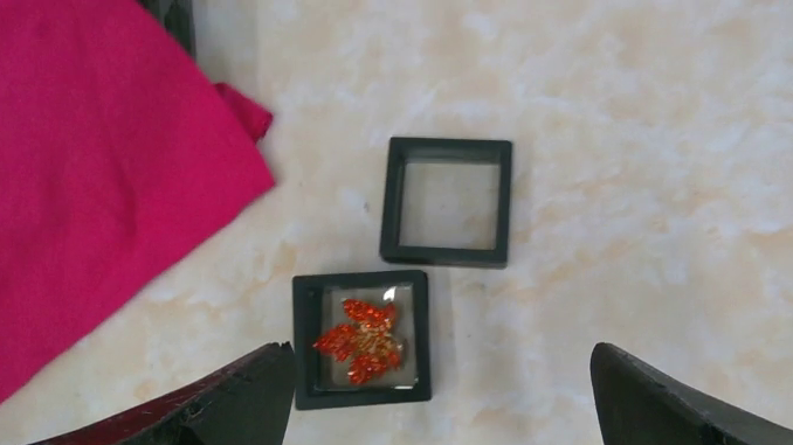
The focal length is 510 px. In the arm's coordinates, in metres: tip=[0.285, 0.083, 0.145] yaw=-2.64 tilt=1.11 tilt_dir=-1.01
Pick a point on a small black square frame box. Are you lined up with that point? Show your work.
Small black square frame box: at (391, 286)
Spot straight below the gripper: (470, 377)
Gap right in the image ≈ -0.042 m
Gap up in the image ≈ 0.049 m
Image right, in the arm's axes = (cos(yaw), sin(yaw)) = (cos(-2.64), sin(-2.64)) = (-0.877, -0.481)
Image up, in the arm's axes = (-sin(yaw), cos(yaw)) = (0.481, -0.877)
Move = gap right * image right + gap up * image up = -0.042 * (-0.877, -0.481) + 0.049 * (0.481, -0.877) = (0.060, -0.023) m
Target = tip + move = (0.285, 0.083) + (0.060, -0.023) = (0.345, 0.060) m
Distance to move = sqrt(0.060^2 + (-0.023)^2) = 0.064 m
Lined up (within 0.02 m)? 0.064 >= 0.02, so no
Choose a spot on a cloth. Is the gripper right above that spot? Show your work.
Cloth: at (111, 168)
Spot straight below the gripper: (470, 377)
Gap right in the image ≈ -0.205 m
Gap up in the image ≈ 0.117 m
Image right, in the arm's axes = (cos(yaw), sin(yaw)) = (cos(-2.64), sin(-2.64)) = (-0.877, -0.481)
Image up, in the arm's axes = (-sin(yaw), cos(yaw)) = (0.481, -0.877)
Move = gap right * image right + gap up * image up = -0.205 * (-0.877, -0.481) + 0.117 * (0.481, -0.877) = (0.236, -0.004) m
Target = tip + move = (0.285, 0.083) + (0.236, -0.004) = (0.521, 0.079) m
Distance to move = sqrt(0.236^2 + (-0.004)^2) = 0.236 m
Lined up (within 0.02 m)? 0.236 >= 0.02, so no
